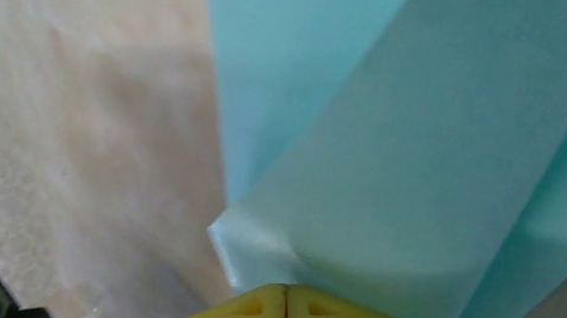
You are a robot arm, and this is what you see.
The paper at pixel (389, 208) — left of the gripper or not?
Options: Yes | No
No

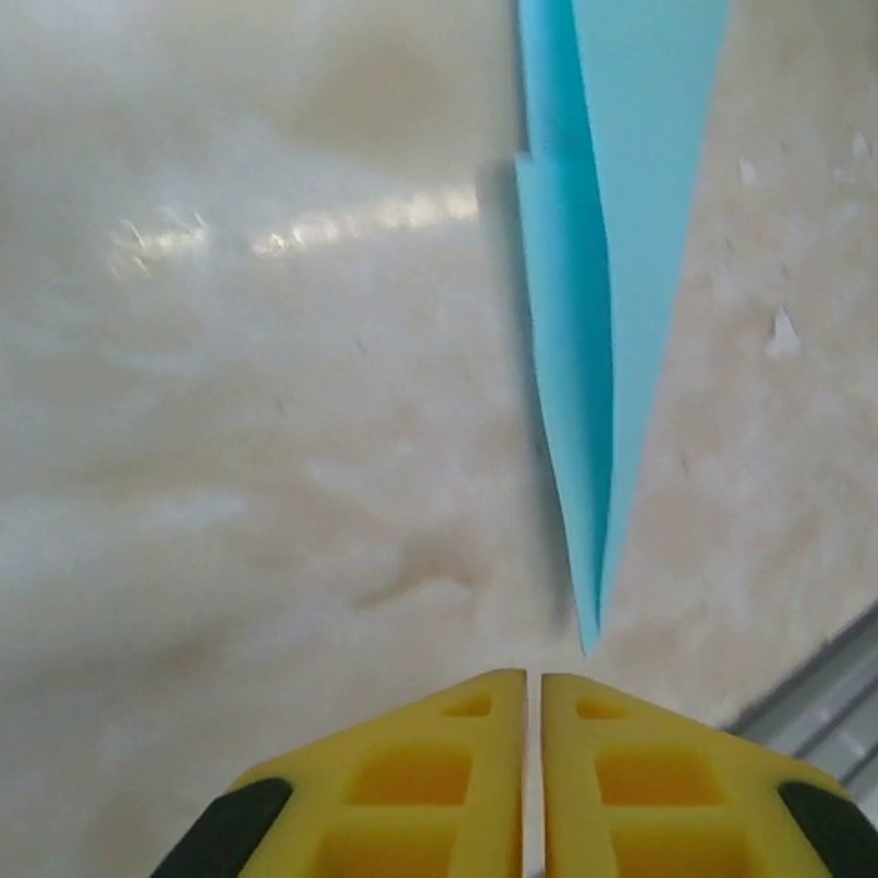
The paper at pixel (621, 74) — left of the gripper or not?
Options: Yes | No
No

